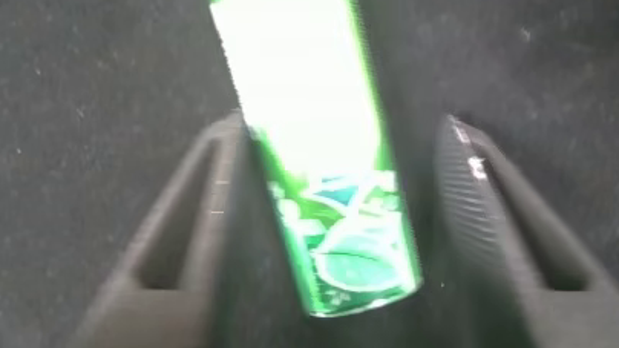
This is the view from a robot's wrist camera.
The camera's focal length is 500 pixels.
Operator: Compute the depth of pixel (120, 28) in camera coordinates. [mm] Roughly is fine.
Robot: 116
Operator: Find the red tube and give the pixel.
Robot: Red tube not visible.
